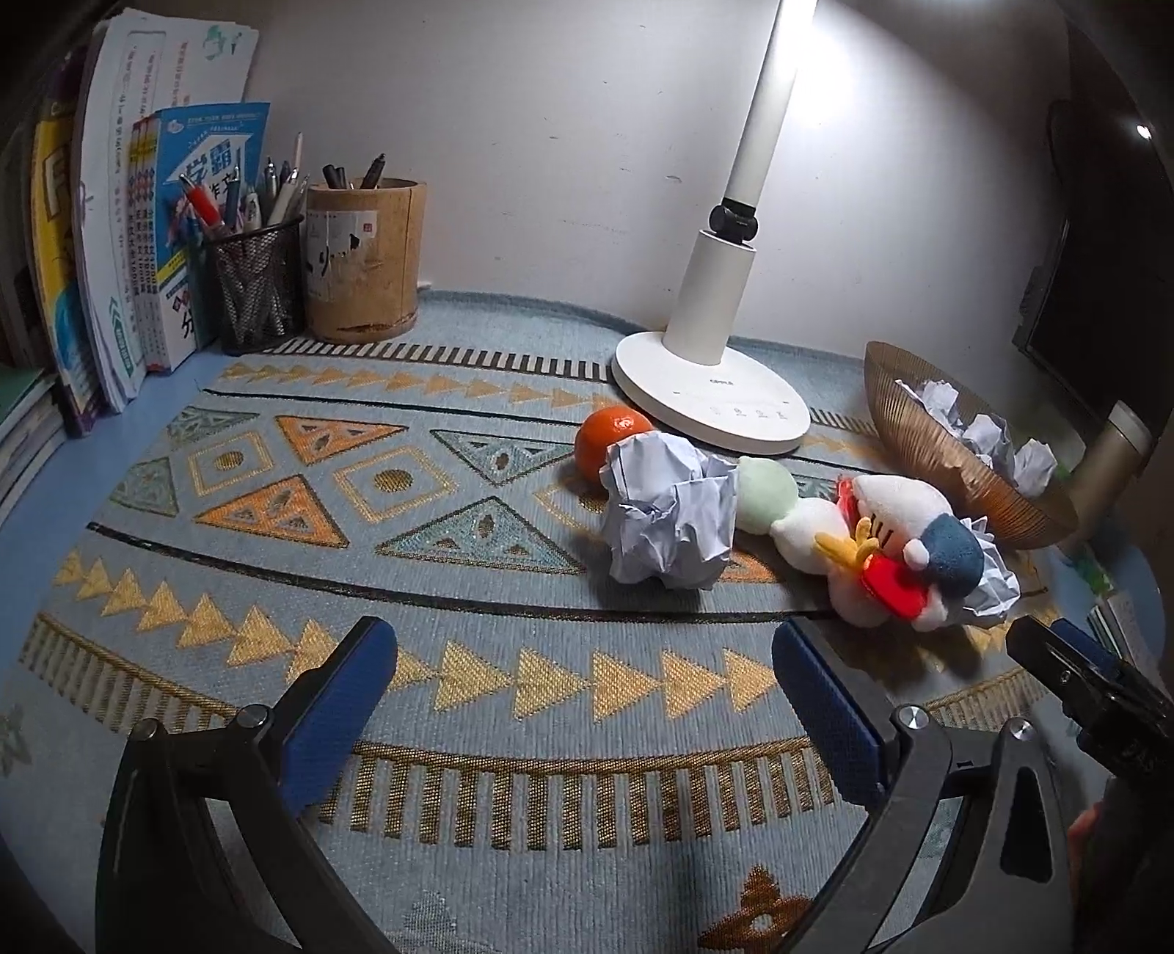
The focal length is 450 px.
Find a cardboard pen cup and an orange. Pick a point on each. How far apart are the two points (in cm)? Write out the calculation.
Cardboard pen cup: at (360, 233), depth ≈ 24.4 cm
Orange: at (609, 425), depth ≈ 20.8 cm
Gap in the image plane ≈ 21.9 cm
Depth gap = 24.4 - 20.8 = 3.6 cm
Straight-line distance = √(gap in the image plane² + depth gap²) = √(21.9² + 3.6²) = 22.2 cm
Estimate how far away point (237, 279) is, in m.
0.24
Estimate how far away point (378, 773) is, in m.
0.11
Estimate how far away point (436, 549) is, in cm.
17.8
